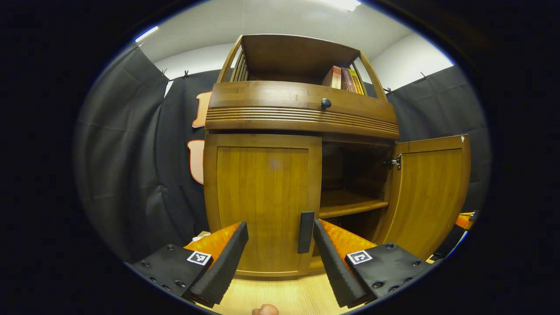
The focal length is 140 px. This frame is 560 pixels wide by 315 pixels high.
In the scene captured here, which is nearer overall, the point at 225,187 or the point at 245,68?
the point at 225,187

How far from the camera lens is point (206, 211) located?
0.29 metres

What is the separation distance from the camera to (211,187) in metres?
0.30

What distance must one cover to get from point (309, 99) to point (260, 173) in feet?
0.76

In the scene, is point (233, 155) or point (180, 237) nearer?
point (233, 155)

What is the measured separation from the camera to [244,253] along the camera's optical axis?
30.1 cm

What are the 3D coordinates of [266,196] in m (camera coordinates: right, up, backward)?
(-0.030, -0.096, -0.310)

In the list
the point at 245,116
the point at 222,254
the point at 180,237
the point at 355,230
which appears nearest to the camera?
the point at 222,254

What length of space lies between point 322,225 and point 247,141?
0.788 ft

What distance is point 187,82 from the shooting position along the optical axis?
0.81 metres

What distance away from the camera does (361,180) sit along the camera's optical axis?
0.52m

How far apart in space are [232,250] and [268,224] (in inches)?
9.44

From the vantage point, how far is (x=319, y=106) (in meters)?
0.31

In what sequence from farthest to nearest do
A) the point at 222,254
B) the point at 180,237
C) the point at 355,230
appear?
the point at 180,237 > the point at 355,230 > the point at 222,254

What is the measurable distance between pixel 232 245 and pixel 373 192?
51.4 centimetres

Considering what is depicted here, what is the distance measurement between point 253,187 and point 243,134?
139 millimetres

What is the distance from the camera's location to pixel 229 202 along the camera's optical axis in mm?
301

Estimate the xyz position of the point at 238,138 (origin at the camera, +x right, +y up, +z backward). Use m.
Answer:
(-0.092, 0.054, -0.298)

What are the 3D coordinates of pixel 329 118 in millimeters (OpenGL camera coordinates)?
(119, 112, -309)

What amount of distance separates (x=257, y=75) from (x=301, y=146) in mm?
708

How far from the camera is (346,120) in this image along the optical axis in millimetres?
313

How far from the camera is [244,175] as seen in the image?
0.30 metres

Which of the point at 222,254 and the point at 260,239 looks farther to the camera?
the point at 260,239
